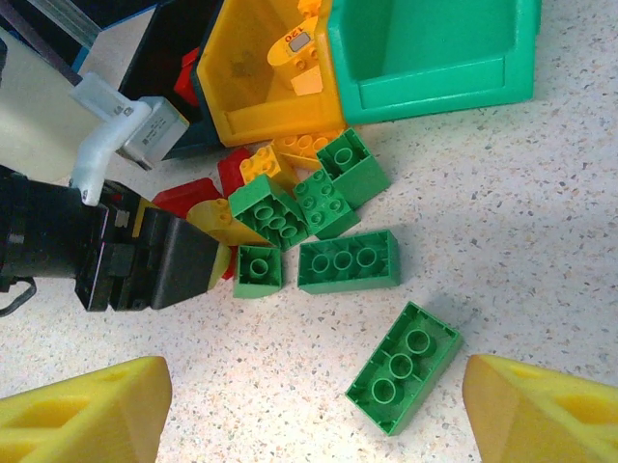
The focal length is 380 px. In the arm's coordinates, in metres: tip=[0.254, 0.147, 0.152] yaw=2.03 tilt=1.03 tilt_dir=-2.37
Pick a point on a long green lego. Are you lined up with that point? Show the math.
Long green lego: pixel (412, 356)
Spot straight below the gripper: (438, 408)
Error right in the picture ≈ -0.006 m
Error up in the picture ≈ 0.025 m
Picture right, in the arm's axes = (cos(yaw), sin(yaw)) = (cos(2.03), sin(2.03)) = (-0.443, 0.896)
Picture up, in the arm's axes = (-sin(yaw), cos(yaw)) = (-0.896, -0.443)
Move = error right × picture right + error up × picture up = -0.006 × (-0.443, 0.896) + 0.025 × (-0.896, -0.443) = (-0.020, -0.016) m
Target = tip + move = (0.254, 0.147) + (-0.020, -0.016) = (0.234, 0.131) m
Distance to move = √((-0.020)² + (-0.016)²) = 0.026 m
Lined up (within 0.02 m)? 0.026 ≥ 0.02, so no
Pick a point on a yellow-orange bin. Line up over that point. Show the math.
Yellow-orange bin: pixel (256, 121)
Spot straight below the gripper: (438, 408)
Error right in the picture ≈ -0.102 m
Error up in the picture ≈ 0.219 m
Picture right, in the arm's axes = (cos(yaw), sin(yaw)) = (cos(2.03), sin(2.03)) = (-0.443, 0.896)
Picture up, in the arm's axes = (-sin(yaw), cos(yaw)) = (-0.896, -0.443)
Move = error right × picture right + error up × picture up = -0.102 × (-0.443, 0.896) + 0.219 × (-0.896, -0.443) = (-0.151, -0.188) m
Target = tip + move = (0.254, 0.147) + (-0.151, -0.188) = (0.103, -0.041) m
Distance to move = √((-0.151)² + (-0.188)²) = 0.241 m
Lined up to begin with (within 0.02 m)? 0.241 ≥ 0.02, so no
